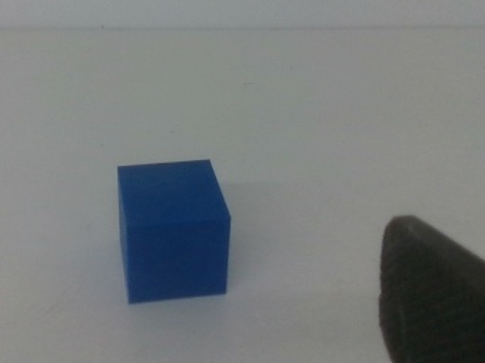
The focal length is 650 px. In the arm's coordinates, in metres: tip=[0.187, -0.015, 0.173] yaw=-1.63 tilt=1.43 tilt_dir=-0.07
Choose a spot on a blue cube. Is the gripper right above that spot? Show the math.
Blue cube: pixel (173, 213)
Going straight down, the gripper lands: below the picture
Gap right in the picture ≈ 0.003 m
Gap up in the picture ≈ 0.158 m
Picture right, in the arm's axes = (cos(yaw), sin(yaw)) = (cos(-1.63), sin(-1.63)) = (-0.059, -0.998)
Picture up, in the arm's axes = (-sin(yaw), cos(yaw)) = (0.998, -0.059)
Move = gap right × picture right + gap up × picture up = 0.003 × (-0.059, -0.998) + 0.158 × (0.998, -0.059) = (0.158, -0.012) m
Goal = tip + move = (0.187, -0.015) + (0.158, -0.012) = (0.345, -0.027) m
Length of the move = √(0.158² + (-0.012)²) = 0.158 m
Lined up (within 0.02 m)? 0.158 ≥ 0.02, so no
